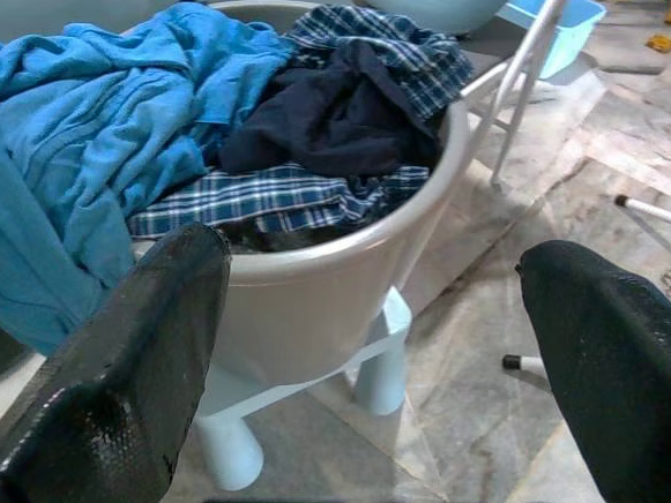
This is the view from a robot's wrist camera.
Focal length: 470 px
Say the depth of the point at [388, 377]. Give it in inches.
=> approx. 28.7in
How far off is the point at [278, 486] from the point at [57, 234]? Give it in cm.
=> approx. 62.2cm
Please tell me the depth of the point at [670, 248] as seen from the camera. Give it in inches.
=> approx. 42.2in
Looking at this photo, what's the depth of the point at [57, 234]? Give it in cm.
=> approx. 27.5cm
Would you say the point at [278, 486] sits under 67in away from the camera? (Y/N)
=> Y
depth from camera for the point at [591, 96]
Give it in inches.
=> approx. 55.1in
